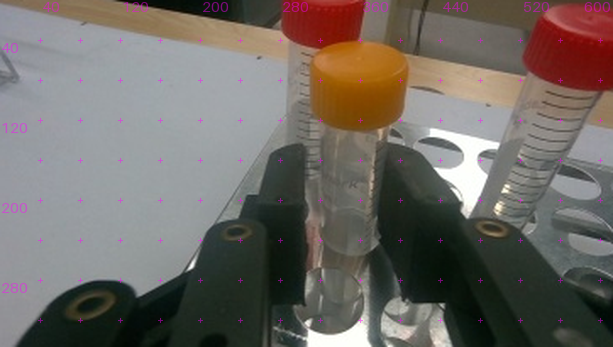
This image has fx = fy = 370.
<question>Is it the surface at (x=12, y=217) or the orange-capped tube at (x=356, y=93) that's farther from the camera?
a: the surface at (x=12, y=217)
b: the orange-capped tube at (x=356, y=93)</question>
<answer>a</answer>
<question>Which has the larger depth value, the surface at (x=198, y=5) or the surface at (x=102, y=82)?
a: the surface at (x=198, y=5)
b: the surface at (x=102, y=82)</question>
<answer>a</answer>
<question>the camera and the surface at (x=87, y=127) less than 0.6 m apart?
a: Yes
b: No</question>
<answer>a</answer>
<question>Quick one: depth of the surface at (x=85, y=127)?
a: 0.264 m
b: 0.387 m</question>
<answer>a</answer>
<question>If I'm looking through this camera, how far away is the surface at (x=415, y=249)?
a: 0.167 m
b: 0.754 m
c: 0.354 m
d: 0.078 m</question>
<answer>d</answer>
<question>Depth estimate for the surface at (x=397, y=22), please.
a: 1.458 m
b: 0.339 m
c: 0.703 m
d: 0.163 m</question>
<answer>a</answer>
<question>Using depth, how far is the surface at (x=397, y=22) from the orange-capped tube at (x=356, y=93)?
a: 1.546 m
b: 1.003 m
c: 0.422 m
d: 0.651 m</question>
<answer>a</answer>
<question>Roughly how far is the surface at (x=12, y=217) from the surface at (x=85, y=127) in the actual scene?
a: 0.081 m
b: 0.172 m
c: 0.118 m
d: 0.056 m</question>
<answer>a</answer>
